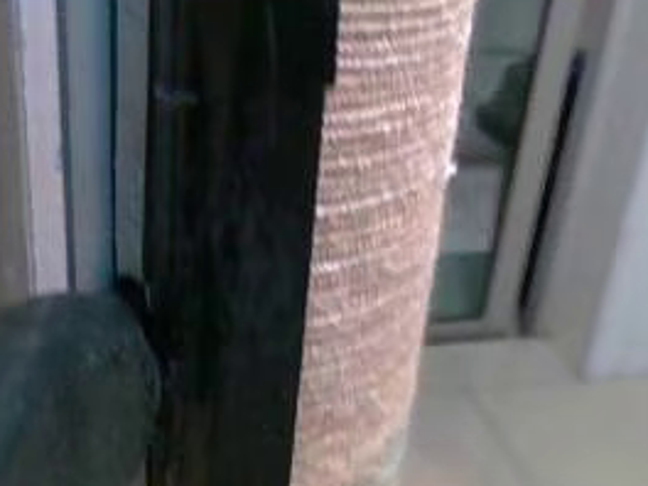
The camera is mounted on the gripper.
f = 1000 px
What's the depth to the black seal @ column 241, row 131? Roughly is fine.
Estimated at 0.09 m.
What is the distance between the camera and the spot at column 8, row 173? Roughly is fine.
That's 0.09 m.
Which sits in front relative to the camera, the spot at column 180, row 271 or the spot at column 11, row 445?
The spot at column 11, row 445 is in front.
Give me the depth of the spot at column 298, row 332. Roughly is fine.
It's about 0.10 m away.
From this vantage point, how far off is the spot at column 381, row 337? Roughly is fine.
It's 0.11 m away.
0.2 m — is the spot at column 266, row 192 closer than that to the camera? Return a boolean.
true
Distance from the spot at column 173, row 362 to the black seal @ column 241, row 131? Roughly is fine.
Looks like 0.03 m.
